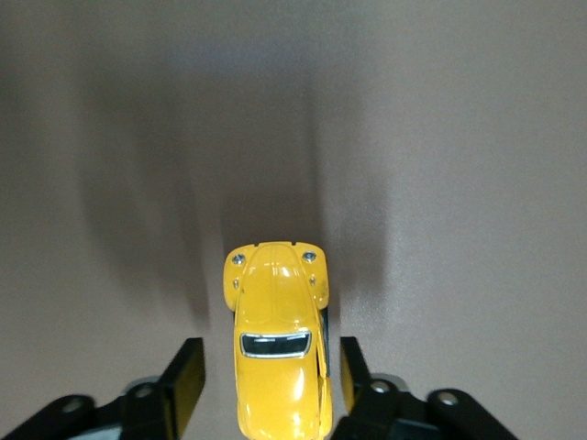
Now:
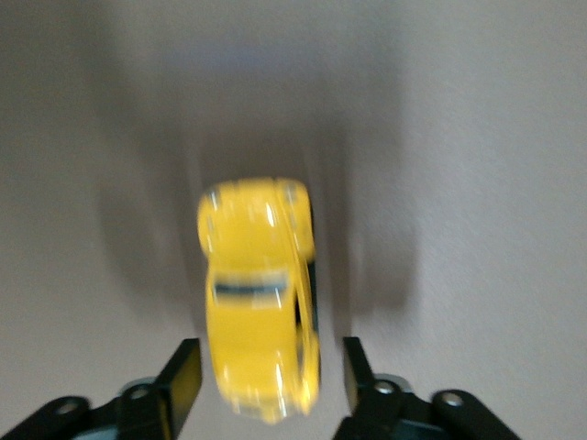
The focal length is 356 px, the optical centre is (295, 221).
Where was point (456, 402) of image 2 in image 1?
on the gripper
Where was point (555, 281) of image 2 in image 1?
out of view
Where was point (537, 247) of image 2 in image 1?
out of view
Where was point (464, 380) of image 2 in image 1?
out of view
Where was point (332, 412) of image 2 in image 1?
out of view
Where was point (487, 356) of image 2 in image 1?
out of view
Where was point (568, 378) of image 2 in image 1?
out of view
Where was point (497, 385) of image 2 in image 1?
out of view
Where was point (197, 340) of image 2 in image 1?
on the gripper
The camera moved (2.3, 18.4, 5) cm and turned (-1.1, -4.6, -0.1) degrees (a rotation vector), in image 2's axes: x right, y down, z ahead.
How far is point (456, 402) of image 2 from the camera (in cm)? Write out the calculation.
In image 1: it moves with the camera, so can't triangulate
Depth by eye ≈ 10.1 cm
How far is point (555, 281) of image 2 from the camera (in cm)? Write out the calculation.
In image 1: out of view, so can't triangulate
Depth by eye ≈ 14.8 cm
